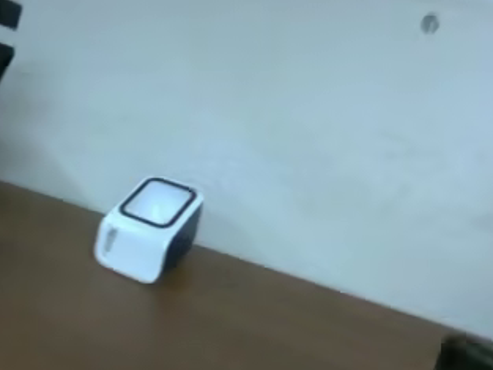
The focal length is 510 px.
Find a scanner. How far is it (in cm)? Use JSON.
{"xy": [147, 230], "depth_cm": 58.4}
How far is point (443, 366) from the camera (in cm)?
9.3
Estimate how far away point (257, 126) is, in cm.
64.6
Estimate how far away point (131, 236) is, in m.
0.586
